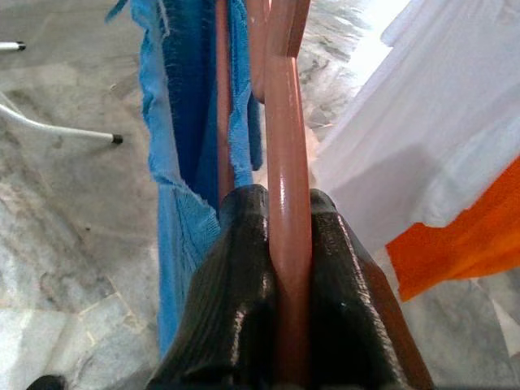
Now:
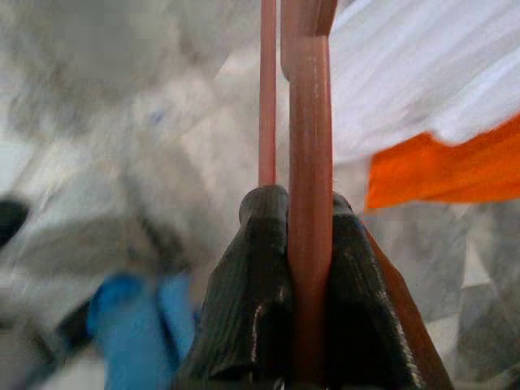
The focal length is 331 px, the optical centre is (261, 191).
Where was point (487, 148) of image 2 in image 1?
[476, 222]
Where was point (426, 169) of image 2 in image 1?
[432, 250]
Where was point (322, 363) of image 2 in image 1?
on the gripper
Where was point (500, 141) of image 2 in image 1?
[485, 215]
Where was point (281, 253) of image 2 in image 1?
on the gripper
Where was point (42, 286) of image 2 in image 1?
out of view
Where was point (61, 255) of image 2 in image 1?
out of view
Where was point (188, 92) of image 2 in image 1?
hidden
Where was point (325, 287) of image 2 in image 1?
on the gripper
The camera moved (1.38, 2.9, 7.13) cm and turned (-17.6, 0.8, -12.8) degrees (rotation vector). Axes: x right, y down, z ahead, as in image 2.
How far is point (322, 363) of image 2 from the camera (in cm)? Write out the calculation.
In image 1: it moves with the camera, so can't triangulate
Estimated depth ≈ 6.2 cm
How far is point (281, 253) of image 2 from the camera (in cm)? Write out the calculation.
In image 1: it moves with the camera, so can't triangulate
Estimated depth ≈ 6.3 cm
